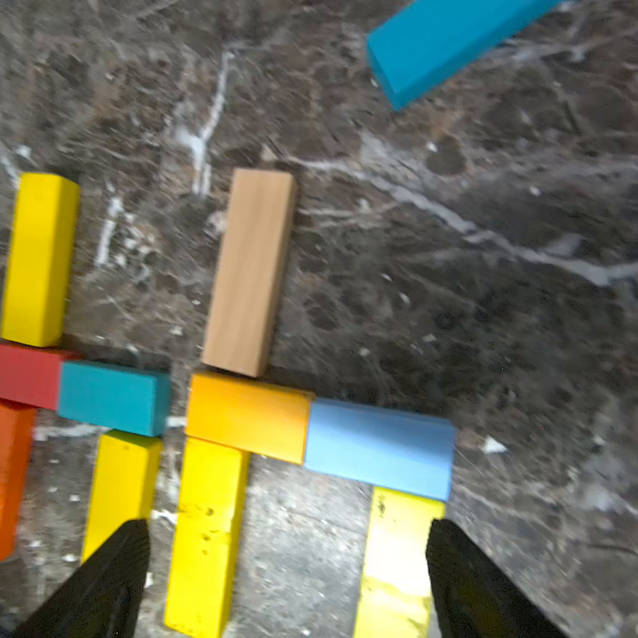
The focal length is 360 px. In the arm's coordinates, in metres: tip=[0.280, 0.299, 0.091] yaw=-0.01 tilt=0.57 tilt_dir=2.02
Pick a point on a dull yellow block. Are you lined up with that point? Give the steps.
Dull yellow block: at (128, 453)
Going straight down, the gripper lands at: (327, 457)
Gap right in the picture: about -0.104 m
Gap up in the picture: about -0.006 m
Picture right, in the arm's axes = (cos(yaw), sin(yaw)) = (cos(-0.01), sin(-0.01)) = (1.000, -0.010)
Picture up, in the arm's axes = (-sin(yaw), cos(yaw)) = (0.010, 1.000)
Move = gap right * picture right + gap up * picture up = -0.104 * (1.000, -0.010) + (-0.006) * (0.010, 1.000) = (-0.104, -0.005) m
New position = tip + move = (0.280, 0.299) + (-0.104, -0.005) = (0.176, 0.294) m
Distance to move = sqrt((-0.104)^2 + (-0.005)^2) = 0.104 m
Lined up (within 0.02 m)? 0.104 >= 0.02, so no
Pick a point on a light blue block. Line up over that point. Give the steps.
Light blue block: at (387, 448)
Going straight down, the gripper lands at: (327, 457)
Gap right in the picture: about 0.025 m
Gap up in the picture: about 0.006 m
Picture right, in the arm's axes = (cos(yaw), sin(yaw)) = (cos(-0.01), sin(-0.01)) = (1.000, -0.010)
Picture up, in the arm's axes = (-sin(yaw), cos(yaw)) = (0.010, 1.000)
Move = gap right * picture right + gap up * picture up = 0.025 * (1.000, -0.010) + 0.006 * (0.010, 1.000) = (0.025, 0.006) m
New position = tip + move = (0.280, 0.299) + (0.025, 0.006) = (0.305, 0.305) m
Distance to move = sqrt(0.025^2 + 0.006^2) = 0.026 m
Lined up before moving (within 0.02 m)? 0.026 >= 0.02, so no
